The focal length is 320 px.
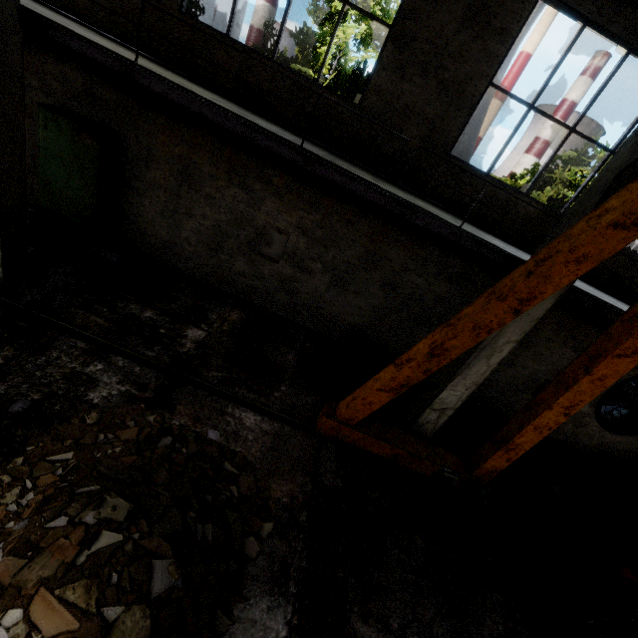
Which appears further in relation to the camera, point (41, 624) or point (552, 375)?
point (552, 375)

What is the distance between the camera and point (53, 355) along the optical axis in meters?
4.86

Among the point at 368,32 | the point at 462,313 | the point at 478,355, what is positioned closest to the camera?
the point at 462,313

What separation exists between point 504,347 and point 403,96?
16.3 ft

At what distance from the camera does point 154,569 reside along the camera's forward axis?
2885 mm

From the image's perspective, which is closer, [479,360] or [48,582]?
[48,582]

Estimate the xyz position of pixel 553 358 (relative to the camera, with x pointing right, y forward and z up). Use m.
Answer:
(6.06, 8.23, -1.02)

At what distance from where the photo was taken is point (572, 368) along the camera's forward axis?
4.05 metres

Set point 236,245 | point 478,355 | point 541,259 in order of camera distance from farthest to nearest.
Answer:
point 236,245 > point 478,355 > point 541,259

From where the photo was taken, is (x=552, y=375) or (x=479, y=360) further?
(x=552, y=375)

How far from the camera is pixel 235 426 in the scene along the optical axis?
5.19 meters

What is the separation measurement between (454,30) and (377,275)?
463cm

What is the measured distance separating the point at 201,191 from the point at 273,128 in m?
2.89

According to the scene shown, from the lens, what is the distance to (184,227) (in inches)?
305

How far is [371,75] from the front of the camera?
602 centimetres

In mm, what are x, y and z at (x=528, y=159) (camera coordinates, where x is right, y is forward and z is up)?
(45882, 69750, 34984)

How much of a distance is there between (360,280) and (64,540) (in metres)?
6.68

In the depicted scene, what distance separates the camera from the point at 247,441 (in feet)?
16.6

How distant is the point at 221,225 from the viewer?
762 centimetres

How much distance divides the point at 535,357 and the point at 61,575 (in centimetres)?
965

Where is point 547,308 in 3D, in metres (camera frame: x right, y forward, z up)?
(3.28, 4.57, 0.15)

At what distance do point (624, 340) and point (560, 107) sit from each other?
8899 centimetres

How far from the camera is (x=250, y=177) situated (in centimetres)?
705
